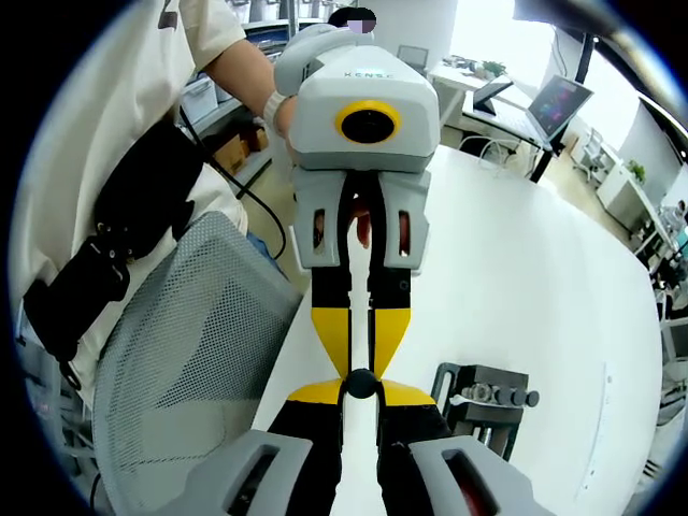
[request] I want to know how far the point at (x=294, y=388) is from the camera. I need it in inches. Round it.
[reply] 9 inches.
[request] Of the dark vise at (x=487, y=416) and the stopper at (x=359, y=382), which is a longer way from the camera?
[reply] The more distant is the dark vise.
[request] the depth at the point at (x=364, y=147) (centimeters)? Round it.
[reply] Roughly 10 centimeters from the viewpoint.
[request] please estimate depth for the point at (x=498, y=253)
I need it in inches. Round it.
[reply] 13 inches.
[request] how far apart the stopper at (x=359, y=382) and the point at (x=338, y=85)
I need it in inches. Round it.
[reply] Estimated: 6 inches.
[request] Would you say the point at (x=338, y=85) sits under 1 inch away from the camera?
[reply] no
